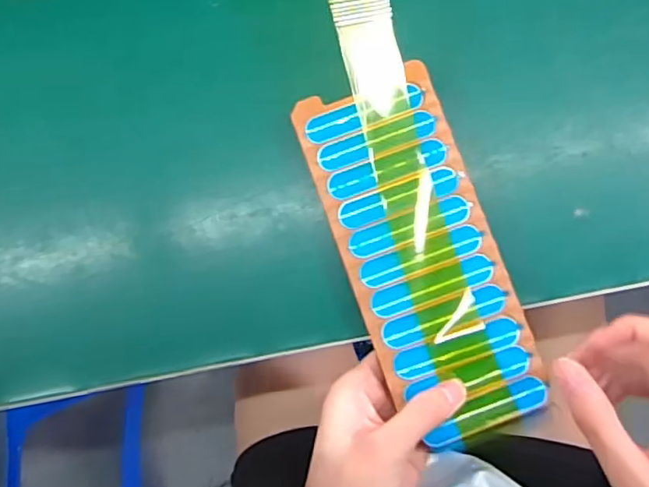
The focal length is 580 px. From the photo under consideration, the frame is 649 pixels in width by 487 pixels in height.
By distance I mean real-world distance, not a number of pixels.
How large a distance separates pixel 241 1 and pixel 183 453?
86.6 centimetres

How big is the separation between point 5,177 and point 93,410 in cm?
94.0

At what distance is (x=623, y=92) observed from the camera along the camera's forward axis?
0.989ft

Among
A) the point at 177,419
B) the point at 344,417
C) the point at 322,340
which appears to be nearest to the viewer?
the point at 344,417

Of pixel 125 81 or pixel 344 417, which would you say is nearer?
pixel 344 417

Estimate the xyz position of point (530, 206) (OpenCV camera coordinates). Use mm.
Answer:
(110, -19, 303)

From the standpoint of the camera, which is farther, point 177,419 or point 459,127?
point 177,419

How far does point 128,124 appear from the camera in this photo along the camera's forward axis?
316 mm

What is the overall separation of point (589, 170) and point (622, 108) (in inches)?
1.52

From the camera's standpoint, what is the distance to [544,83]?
1.006 feet

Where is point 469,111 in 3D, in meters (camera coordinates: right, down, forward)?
(0.078, -0.072, 0.307)

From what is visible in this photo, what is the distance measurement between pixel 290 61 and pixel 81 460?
3.457 feet

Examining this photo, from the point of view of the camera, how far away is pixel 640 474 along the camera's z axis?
0.230 metres

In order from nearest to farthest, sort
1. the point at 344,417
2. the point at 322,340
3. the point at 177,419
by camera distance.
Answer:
the point at 344,417
the point at 322,340
the point at 177,419

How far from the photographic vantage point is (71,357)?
31.5cm

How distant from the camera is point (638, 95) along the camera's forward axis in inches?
11.87

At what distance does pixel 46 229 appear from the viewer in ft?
1.039

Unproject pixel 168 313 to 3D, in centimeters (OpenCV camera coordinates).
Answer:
(-8.3, 3.7, 31.3)

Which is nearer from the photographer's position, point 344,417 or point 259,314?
point 344,417

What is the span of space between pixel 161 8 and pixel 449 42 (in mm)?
161

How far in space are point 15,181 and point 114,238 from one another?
6.2cm

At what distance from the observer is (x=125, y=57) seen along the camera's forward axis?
316 mm

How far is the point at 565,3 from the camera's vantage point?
0.306m
